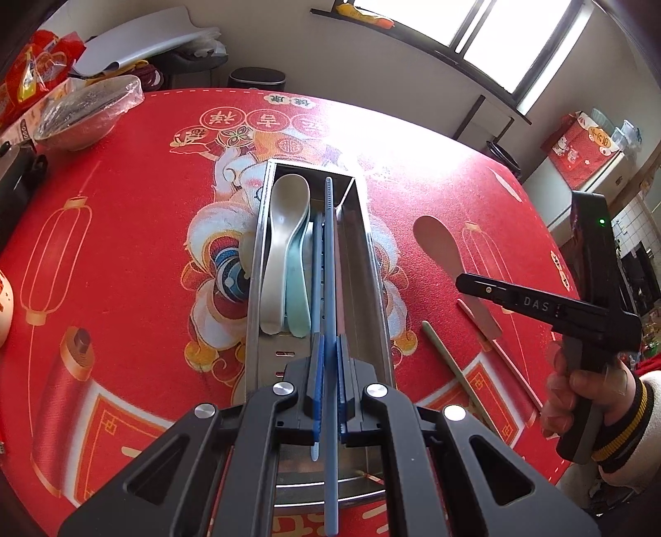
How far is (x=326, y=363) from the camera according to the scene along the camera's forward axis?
10.9cm

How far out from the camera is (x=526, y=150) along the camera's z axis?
1329mm

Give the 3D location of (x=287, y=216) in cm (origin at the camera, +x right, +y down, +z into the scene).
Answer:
(-3.5, -5.1, 21.7)

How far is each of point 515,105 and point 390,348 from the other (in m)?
2.004

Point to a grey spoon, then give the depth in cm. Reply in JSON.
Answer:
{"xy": [285, 231], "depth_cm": 20.5}

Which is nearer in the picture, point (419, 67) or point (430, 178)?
point (430, 178)

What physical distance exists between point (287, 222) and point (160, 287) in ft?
0.398

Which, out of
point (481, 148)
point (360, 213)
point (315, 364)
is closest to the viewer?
point (315, 364)

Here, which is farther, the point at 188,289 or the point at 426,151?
the point at 426,151

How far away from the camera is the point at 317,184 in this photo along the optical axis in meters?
0.249

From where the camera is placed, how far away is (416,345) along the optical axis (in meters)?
0.220

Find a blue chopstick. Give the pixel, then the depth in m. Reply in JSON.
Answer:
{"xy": [329, 264], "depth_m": 0.151}

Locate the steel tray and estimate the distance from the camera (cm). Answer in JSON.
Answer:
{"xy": [374, 264], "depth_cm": 19.8}

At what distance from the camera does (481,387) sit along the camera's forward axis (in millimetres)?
216

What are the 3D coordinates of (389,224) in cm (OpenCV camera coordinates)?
(7.2, -5.9, 28.9)

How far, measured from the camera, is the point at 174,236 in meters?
0.201

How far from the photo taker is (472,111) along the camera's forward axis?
3.606 ft

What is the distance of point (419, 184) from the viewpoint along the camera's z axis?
1.183ft

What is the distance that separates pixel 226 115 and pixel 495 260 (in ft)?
1.560

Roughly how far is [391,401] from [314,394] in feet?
0.079
